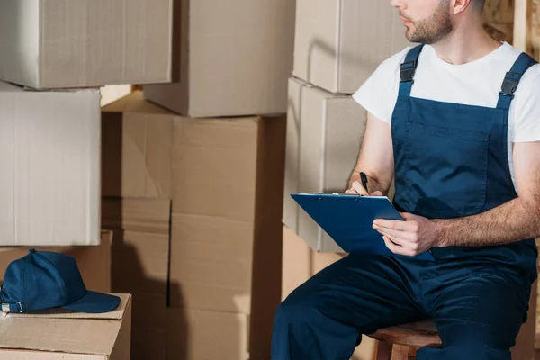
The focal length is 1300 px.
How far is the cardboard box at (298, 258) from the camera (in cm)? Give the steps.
Edges: (283, 226), (281, 300)
Physical span: about 20.3 cm
Span in the image = sqrt((283 - 281)^2 + (300 - 226)^2) = 74 px
Distance = focal length * physical span / span in the image = 1300 * 20.3 / 74 = 356.6 cm
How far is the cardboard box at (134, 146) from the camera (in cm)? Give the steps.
Edges: (137, 89), (137, 197)
Physical span: about 31.7 cm
Span in the image = 197 - 89 = 108 px
Distance = focal length * physical span / span in the image = 1300 * 31.7 / 108 = 381.6 cm
